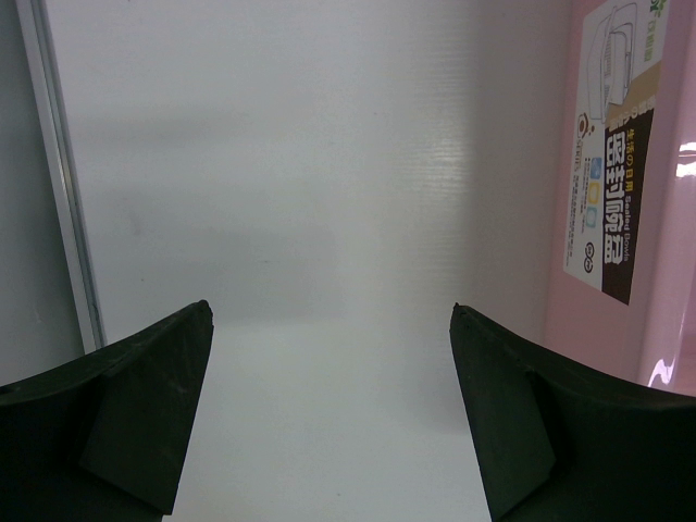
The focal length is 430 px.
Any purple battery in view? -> no
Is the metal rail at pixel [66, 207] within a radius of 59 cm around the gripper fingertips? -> yes
